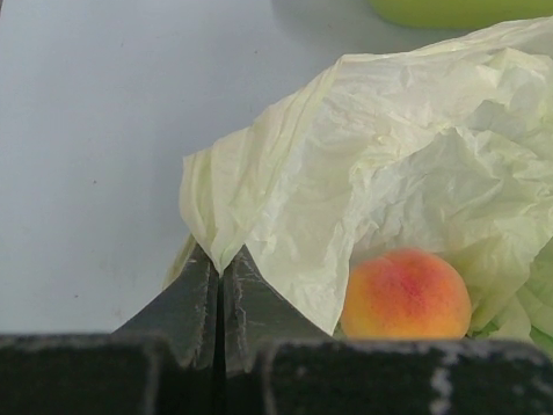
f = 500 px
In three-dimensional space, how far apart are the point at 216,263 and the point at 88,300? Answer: ~33.1 centimetres
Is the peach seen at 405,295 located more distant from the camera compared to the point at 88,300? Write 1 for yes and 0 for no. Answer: 0
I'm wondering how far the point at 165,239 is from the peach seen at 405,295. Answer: About 21.0 centimetres, straight-line.
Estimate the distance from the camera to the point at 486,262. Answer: Looks like 32.5 centimetres.
